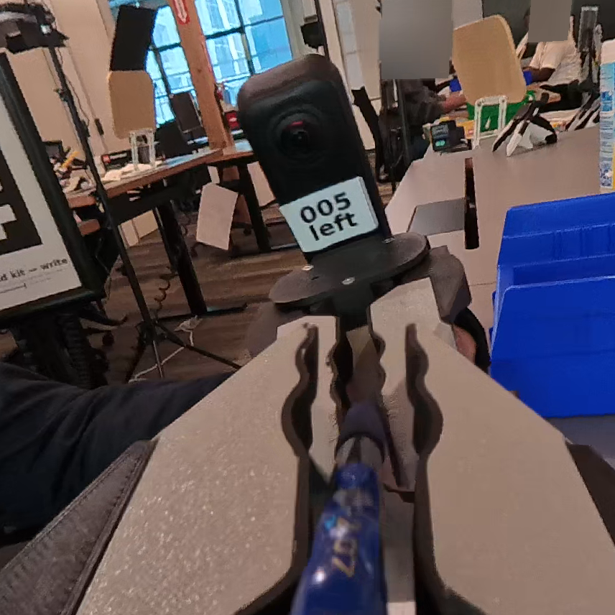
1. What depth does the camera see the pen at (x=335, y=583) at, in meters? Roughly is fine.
Looks like 0.07 m.
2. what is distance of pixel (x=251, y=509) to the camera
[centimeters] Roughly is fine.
Somewhere near 8 cm.
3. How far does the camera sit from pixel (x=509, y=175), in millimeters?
Around 1256 mm.
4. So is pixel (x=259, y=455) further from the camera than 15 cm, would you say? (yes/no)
No
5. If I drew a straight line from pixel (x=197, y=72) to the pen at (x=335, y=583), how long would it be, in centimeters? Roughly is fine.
They're about 568 cm apart.
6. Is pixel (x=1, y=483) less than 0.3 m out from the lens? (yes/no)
No
